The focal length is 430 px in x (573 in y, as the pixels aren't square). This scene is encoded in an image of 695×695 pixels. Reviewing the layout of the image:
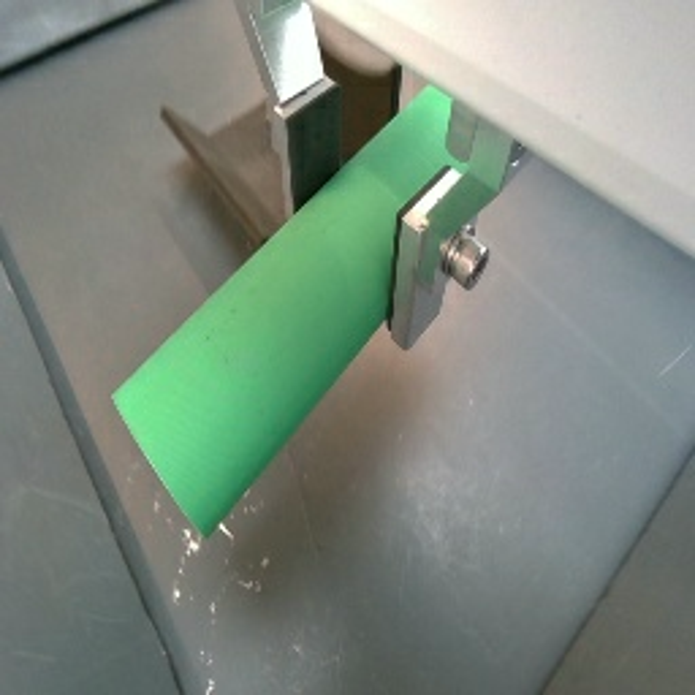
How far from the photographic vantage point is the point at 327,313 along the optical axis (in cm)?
11.7

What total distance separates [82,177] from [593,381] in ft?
1.172

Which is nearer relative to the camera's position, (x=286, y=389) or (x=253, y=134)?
(x=286, y=389)

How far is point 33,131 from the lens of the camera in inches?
13.06

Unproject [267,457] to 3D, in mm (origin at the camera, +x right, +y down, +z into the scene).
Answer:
(-20, 22, 115)

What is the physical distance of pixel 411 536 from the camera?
0.204 m

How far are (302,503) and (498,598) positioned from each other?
9.7 cm

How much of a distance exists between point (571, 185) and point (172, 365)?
0.303m

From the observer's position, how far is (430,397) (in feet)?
0.770

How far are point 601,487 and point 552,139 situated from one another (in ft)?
0.645

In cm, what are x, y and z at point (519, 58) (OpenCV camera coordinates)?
(2.7, -3.2, 6.2)

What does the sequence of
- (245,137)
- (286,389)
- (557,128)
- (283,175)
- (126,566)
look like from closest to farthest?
(557,128), (286,389), (283,175), (126,566), (245,137)

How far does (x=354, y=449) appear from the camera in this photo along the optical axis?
0.730 ft

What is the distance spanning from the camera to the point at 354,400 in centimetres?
23.4

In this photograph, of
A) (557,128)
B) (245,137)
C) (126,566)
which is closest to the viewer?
(557,128)

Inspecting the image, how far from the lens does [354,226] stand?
0.123 m

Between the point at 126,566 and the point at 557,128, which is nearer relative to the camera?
the point at 557,128

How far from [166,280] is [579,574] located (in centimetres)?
25.9

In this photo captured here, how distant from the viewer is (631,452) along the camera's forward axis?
0.221 m

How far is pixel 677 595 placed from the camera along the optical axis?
0.561ft

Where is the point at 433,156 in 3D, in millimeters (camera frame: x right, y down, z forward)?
(30, -46, 135)

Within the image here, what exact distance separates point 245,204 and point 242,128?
0.316 ft

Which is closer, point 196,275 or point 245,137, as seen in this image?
point 196,275
